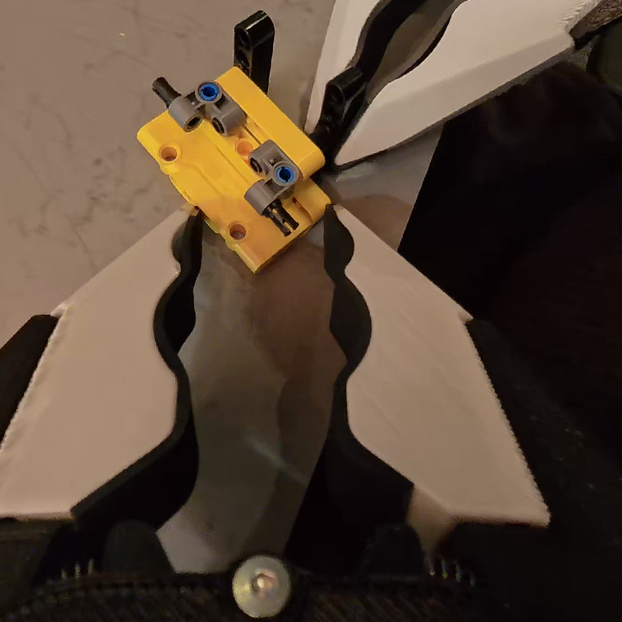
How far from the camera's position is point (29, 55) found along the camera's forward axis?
0.15 meters

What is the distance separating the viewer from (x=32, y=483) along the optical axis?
0.214ft

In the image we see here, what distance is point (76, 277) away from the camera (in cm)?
14.2

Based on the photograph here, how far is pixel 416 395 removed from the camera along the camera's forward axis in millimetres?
82

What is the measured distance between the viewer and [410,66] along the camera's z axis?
12.4 cm

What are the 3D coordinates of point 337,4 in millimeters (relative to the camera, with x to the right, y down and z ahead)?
(7, -85, 132)

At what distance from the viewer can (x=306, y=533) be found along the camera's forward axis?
142 mm

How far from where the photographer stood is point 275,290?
0.15 m

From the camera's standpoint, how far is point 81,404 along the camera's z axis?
76 millimetres

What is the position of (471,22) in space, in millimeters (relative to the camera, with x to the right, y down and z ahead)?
(37, -68, 116)

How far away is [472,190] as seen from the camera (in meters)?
0.20
